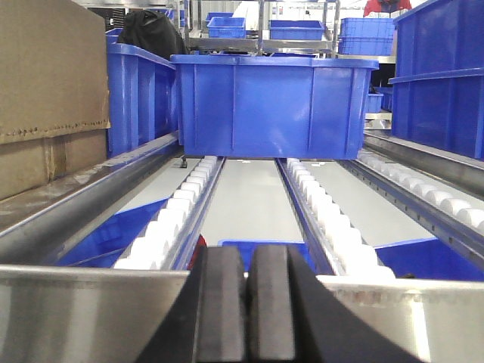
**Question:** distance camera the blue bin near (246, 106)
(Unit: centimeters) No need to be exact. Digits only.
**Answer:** 66

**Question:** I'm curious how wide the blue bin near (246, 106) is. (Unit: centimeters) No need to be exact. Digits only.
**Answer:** 17

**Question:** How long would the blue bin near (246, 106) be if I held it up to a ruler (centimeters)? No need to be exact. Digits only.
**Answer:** 32

